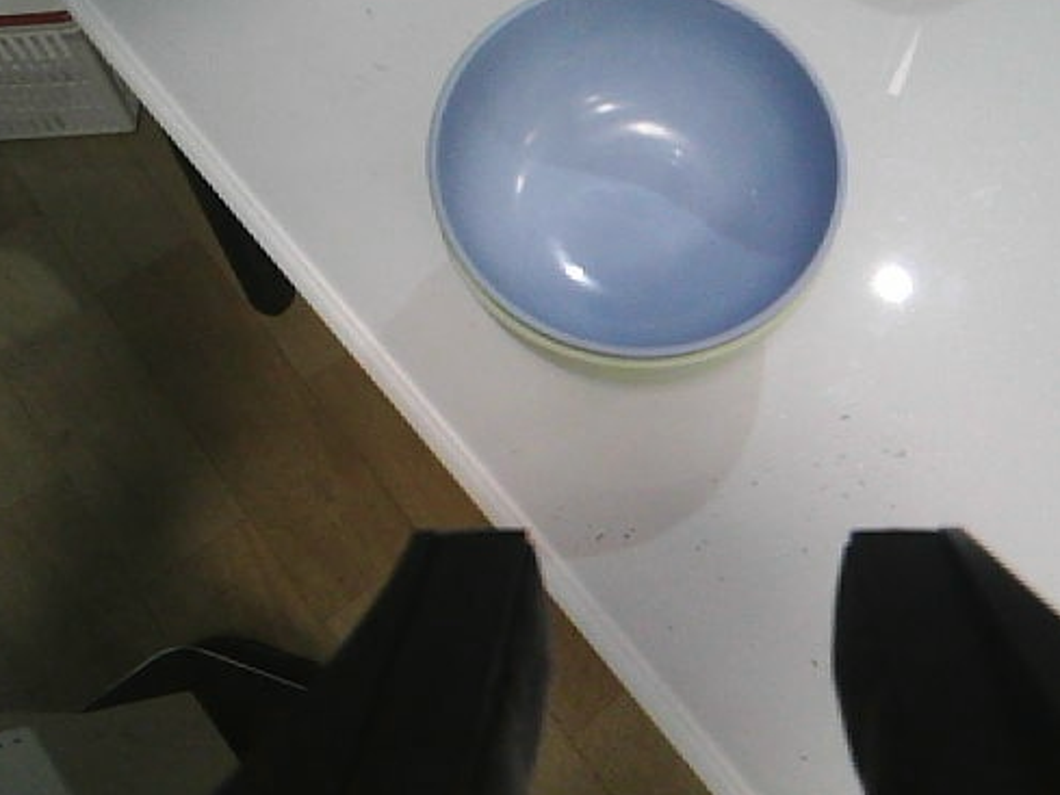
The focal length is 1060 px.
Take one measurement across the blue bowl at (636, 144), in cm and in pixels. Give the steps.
Physical size ≈ 13.2 cm
Edges: (471, 45), (794, 291)
Apparent size = √((794 − 471)² + (291 − 45)²) = 406 px
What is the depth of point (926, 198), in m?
0.43
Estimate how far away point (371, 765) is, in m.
0.08
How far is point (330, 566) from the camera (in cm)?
112.9
